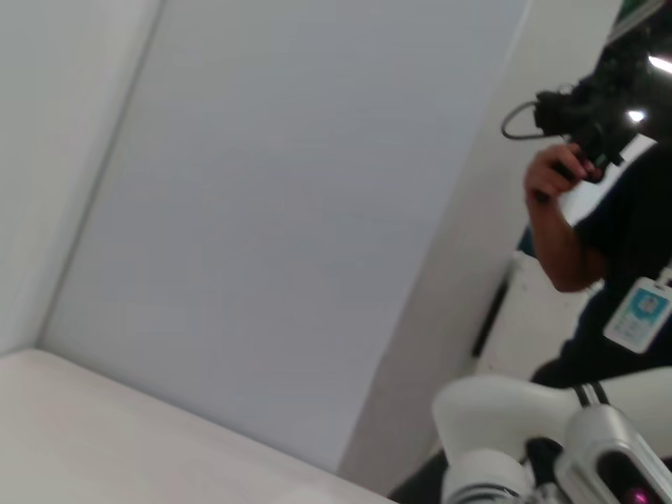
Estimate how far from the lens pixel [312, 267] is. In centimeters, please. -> Approx. 76 centimeters
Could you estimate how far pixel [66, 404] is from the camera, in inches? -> Approx. 26 inches
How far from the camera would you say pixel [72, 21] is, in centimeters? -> Approx. 58 centimeters
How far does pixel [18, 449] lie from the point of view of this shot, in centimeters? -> Approx. 55 centimeters
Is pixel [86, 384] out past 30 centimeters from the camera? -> Yes
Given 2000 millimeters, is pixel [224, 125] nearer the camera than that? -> Yes
